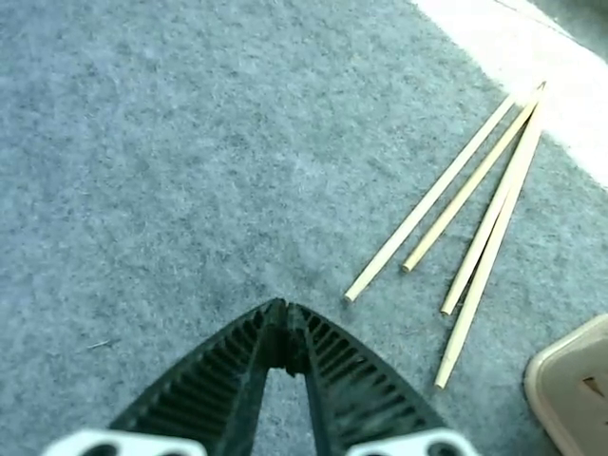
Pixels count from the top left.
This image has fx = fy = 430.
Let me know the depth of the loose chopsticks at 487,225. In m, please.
0.214
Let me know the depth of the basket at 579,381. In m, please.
0.153
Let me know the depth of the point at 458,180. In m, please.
0.229
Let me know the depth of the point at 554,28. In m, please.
0.318
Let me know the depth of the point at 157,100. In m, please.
0.228
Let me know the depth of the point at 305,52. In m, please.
0.263
